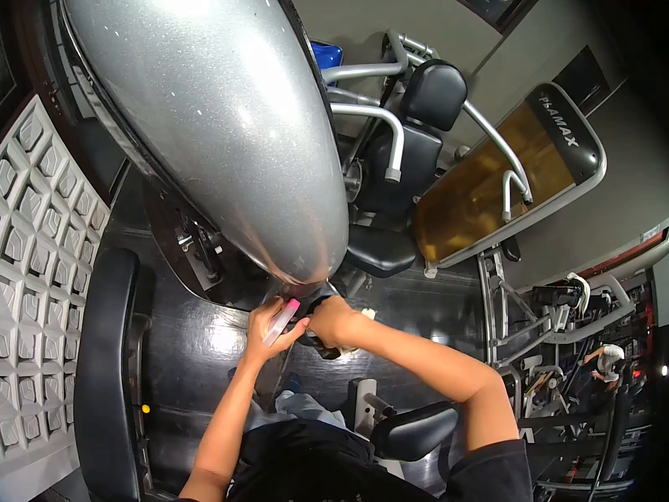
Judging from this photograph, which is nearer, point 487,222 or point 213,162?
point 213,162

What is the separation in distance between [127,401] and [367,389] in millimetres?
1198

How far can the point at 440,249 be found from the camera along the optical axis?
1764 millimetres

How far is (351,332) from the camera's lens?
0.34 meters

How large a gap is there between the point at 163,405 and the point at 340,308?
1.27 metres

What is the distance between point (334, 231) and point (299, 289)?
0.23 m

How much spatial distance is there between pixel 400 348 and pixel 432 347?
0.04 m

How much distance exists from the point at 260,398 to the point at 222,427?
1.02 m

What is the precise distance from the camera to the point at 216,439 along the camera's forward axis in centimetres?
29.2

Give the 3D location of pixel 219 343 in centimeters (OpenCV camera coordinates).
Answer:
(-59.9, 49.0, 119.4)

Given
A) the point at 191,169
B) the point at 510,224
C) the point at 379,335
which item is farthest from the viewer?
the point at 510,224

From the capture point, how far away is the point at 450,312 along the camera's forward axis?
182.5 cm

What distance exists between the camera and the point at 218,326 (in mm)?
1230

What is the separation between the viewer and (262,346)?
0.39 metres

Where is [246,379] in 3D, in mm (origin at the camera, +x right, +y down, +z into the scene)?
(-142, 213, 370)

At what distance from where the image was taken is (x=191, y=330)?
3.784ft

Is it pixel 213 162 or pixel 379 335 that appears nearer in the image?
pixel 213 162

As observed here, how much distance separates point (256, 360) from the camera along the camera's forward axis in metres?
0.39

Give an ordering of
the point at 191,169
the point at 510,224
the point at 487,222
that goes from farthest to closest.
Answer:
the point at 487,222 → the point at 510,224 → the point at 191,169

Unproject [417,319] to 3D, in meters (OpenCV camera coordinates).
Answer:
(0.588, 0.470, 1.690)

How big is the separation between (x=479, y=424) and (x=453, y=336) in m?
1.80

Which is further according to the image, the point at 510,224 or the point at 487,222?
the point at 487,222

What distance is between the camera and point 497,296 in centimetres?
179.1
